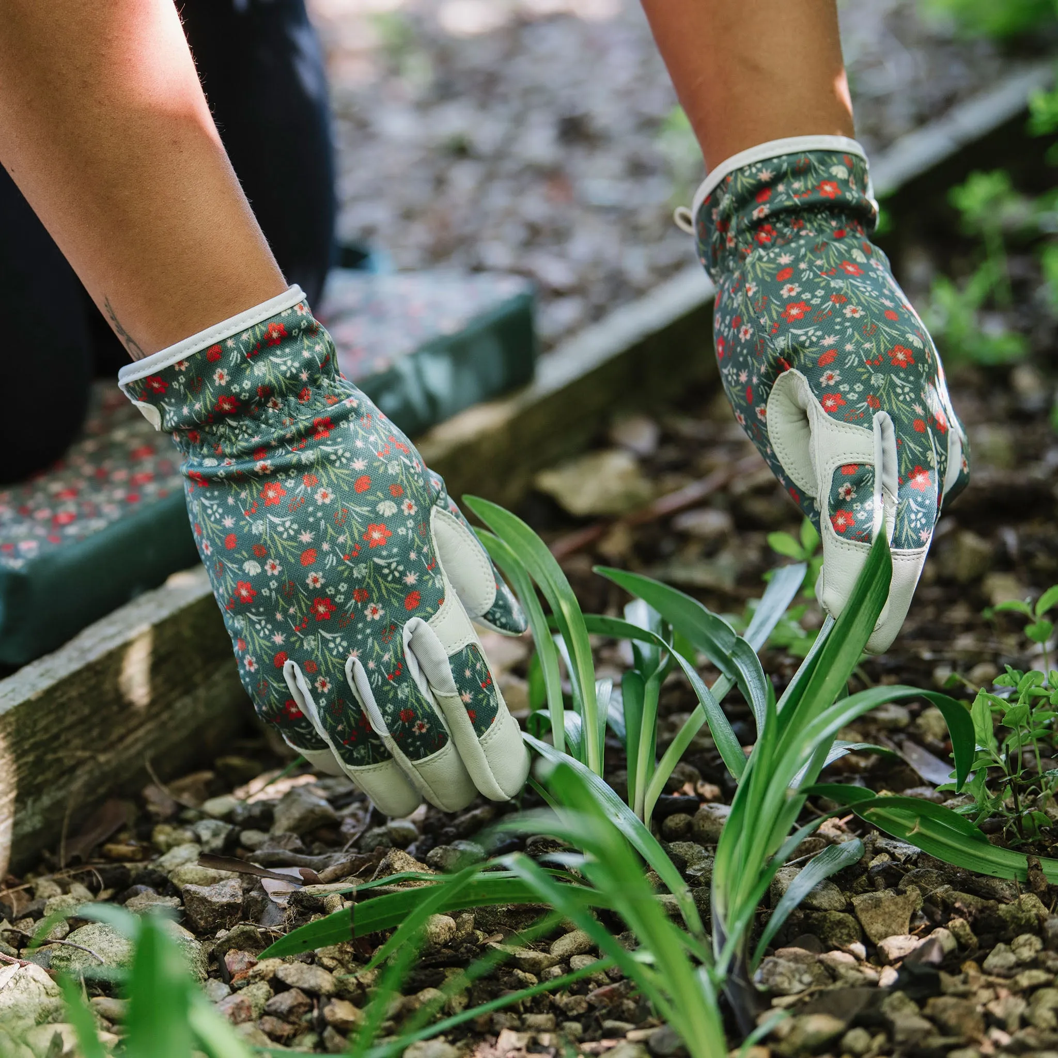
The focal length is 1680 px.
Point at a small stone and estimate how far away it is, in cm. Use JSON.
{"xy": [597, 483], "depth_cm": 102.6}
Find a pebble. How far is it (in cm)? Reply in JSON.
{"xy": [886, 912], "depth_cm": 63.7}
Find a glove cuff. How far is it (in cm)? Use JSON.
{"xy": [238, 369], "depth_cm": 65.9}
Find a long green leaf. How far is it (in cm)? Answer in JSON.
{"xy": [404, 906], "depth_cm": 62.1}
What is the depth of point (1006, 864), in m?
0.63
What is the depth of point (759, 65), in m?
0.73
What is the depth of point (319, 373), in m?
0.68
